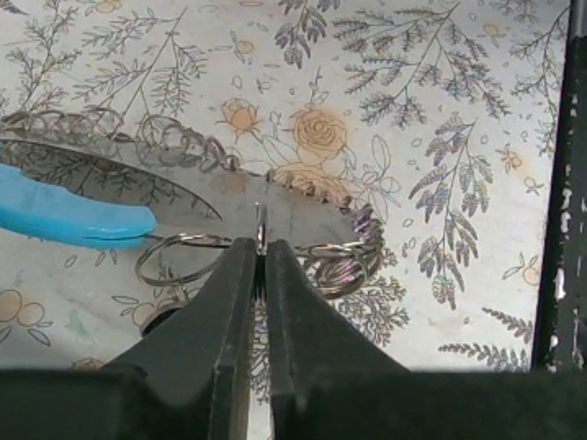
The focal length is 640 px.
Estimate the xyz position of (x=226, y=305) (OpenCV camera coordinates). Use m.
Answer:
(-0.011, 0.013, 0.102)

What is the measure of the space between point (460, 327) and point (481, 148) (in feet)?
0.325

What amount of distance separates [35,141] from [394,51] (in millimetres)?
191

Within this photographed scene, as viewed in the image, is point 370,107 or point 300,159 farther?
point 370,107

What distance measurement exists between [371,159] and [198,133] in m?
0.082

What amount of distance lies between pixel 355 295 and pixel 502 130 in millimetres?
129

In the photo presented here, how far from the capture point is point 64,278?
0.245 metres

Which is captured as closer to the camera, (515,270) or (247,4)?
(515,270)

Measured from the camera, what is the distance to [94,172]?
0.875 ft

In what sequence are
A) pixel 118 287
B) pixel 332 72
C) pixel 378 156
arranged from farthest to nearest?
pixel 332 72 → pixel 378 156 → pixel 118 287

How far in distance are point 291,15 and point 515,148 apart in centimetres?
13.8

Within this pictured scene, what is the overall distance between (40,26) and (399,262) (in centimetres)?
21.1

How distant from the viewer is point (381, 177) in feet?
0.975

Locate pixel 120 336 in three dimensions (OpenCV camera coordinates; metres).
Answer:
(-0.064, 0.043, 0.237)

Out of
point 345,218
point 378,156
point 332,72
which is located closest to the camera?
point 345,218

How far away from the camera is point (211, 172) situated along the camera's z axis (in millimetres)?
282

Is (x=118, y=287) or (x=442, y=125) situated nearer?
(x=118, y=287)

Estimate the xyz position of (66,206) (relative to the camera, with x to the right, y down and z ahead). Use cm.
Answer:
(-5.9, -0.3, 16.2)

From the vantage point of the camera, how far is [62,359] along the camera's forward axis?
230mm

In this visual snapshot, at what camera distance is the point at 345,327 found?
3.72 inches

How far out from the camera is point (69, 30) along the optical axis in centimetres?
31.2

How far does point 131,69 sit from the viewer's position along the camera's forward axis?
30.5 centimetres

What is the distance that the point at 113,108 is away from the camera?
0.291 meters
